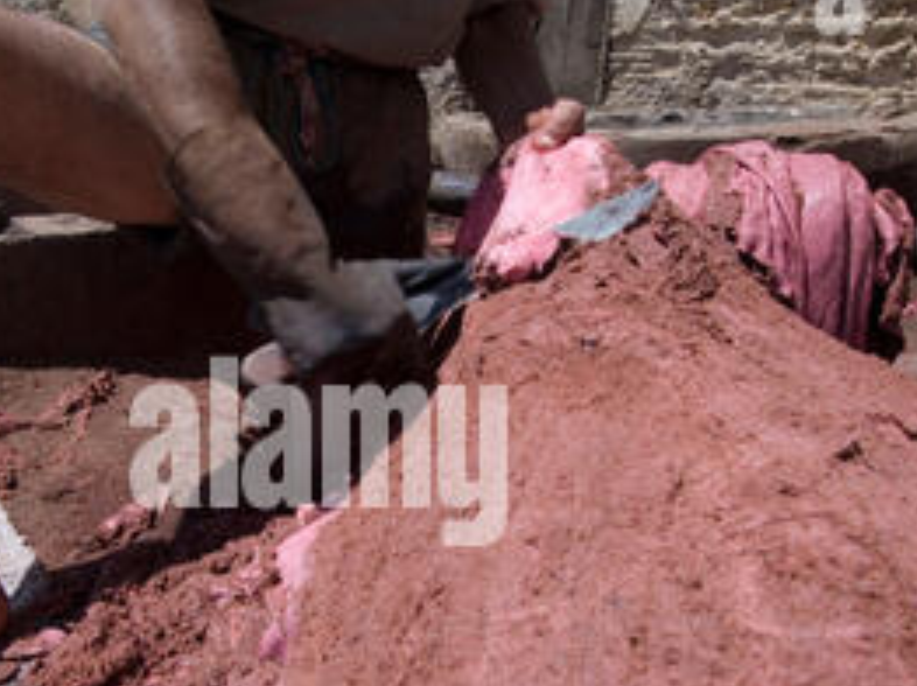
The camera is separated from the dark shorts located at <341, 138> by 40 inches.
